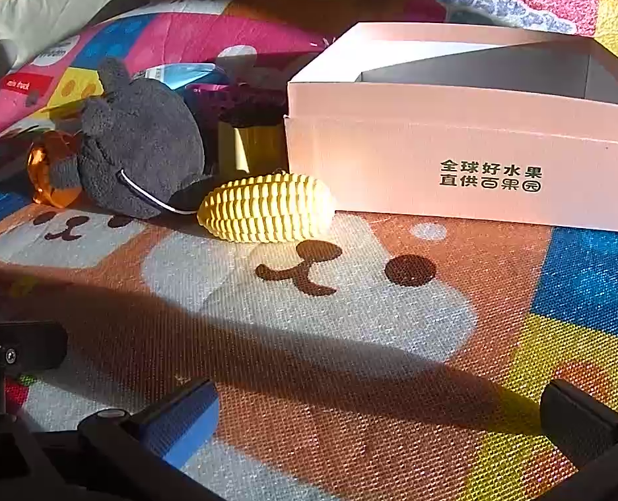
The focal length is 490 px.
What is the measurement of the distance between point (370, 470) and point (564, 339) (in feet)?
0.291

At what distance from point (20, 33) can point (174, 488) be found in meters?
1.636

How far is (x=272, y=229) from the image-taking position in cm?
21.9

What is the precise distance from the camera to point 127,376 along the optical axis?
0.170 m

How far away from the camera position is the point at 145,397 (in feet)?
0.525

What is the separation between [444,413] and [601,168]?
5.52 inches

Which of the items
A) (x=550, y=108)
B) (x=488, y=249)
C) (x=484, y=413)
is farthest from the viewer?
(x=488, y=249)

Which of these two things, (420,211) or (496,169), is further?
(420,211)

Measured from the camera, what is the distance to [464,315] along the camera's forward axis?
0.180 metres

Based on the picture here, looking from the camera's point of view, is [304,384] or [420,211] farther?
[420,211]

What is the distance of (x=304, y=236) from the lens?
0.223m

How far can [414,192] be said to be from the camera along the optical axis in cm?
23.4

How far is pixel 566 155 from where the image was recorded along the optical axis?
0.656 ft

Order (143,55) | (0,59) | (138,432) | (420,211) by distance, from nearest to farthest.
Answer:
(138,432) → (420,211) → (143,55) → (0,59)

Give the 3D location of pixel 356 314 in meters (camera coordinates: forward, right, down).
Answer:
(0.187, 0.018, 0.025)

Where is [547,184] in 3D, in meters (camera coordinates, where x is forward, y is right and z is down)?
(0.211, 0.111, -0.032)

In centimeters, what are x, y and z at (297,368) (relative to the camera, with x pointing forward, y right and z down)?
(16.7, -0.4, 4.1)

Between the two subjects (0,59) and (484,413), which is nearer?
(484,413)

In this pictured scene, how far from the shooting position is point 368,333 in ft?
0.584

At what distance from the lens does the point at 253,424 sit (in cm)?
14.8

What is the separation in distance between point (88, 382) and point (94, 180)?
108 mm

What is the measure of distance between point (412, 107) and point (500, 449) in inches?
5.85

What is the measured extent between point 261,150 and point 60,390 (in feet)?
0.512
